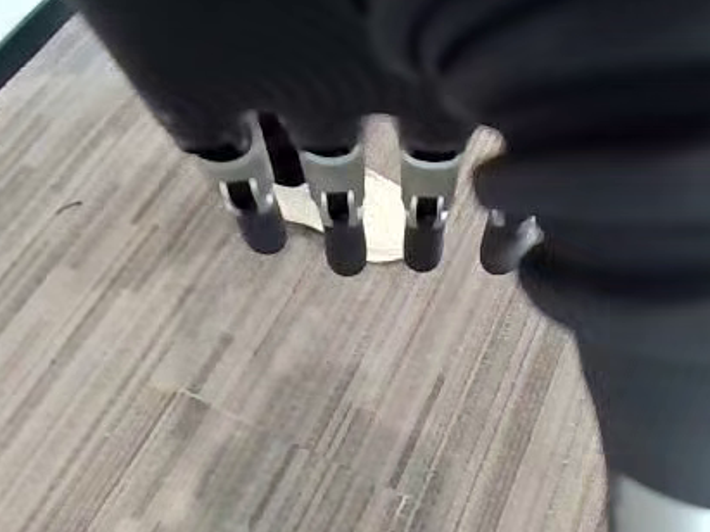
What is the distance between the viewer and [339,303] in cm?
62.2

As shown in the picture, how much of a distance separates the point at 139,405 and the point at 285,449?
179 mm

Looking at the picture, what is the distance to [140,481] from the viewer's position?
21.84 inches

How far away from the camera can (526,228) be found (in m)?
0.14

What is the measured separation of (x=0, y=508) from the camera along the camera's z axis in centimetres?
56.3

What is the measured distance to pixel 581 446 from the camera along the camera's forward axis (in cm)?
50.3

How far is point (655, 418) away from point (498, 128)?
0.04 metres

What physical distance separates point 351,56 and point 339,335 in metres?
0.53

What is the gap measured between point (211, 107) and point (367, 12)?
44 mm

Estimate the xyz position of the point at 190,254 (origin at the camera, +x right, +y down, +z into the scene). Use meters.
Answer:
(-0.204, -0.011, 0.685)

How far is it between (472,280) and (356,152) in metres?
0.47

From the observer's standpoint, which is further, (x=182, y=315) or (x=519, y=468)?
(x=182, y=315)

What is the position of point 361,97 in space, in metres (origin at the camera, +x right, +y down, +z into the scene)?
(0.001, -0.027, 0.089)

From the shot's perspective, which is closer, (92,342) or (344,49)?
(344,49)

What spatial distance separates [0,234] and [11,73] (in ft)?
0.96

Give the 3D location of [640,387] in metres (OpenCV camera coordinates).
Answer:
(0.035, 0.015, 0.059)

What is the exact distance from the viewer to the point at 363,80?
0.08m

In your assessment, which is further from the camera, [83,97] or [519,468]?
[83,97]

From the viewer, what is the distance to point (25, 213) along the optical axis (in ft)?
2.48

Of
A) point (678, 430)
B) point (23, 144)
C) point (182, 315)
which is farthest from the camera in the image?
point (23, 144)

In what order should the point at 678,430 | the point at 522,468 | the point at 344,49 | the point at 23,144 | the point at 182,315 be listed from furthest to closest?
the point at 23,144
the point at 182,315
the point at 522,468
the point at 344,49
the point at 678,430

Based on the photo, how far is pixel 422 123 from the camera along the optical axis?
0.10 m

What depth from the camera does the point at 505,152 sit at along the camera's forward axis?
67 mm
